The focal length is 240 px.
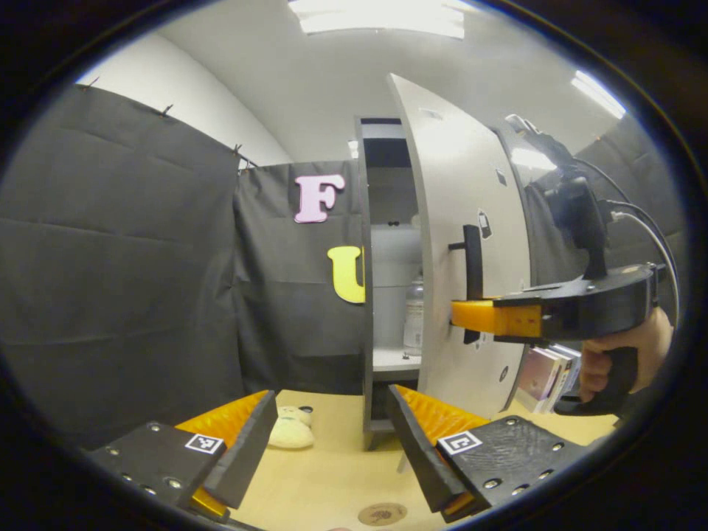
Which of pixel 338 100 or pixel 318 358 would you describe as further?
pixel 338 100

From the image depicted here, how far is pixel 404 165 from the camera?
29.54 inches

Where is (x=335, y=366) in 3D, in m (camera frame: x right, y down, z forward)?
(-0.086, 0.576, 1.088)

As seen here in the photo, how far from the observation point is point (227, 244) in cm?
111.3

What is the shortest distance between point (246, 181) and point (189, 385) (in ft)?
4.260

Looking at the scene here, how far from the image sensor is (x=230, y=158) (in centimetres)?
115.9

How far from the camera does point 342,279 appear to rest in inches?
47.17

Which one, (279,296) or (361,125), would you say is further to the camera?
(279,296)

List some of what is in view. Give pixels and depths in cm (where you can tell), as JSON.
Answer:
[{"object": "clear bottle", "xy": [414, 317]}, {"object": "small round coaster", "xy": [383, 512]}, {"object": "big white tub", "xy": [395, 283], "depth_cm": 77.6}, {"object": "light wood table", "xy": [335, 472]}, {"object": "soft pale toy", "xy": [292, 429], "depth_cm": 51.9}]

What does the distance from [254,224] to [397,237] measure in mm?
811

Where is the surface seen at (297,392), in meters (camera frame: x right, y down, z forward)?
(-0.242, 0.654, 0.901)

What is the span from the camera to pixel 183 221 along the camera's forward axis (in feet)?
2.700

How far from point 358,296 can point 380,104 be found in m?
2.396

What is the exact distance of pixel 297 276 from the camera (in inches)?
45.99

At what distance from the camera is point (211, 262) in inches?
38.73

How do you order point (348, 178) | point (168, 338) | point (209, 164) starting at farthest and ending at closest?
point (348, 178), point (209, 164), point (168, 338)

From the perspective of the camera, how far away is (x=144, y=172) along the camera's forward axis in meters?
0.590

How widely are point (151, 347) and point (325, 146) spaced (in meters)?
3.328
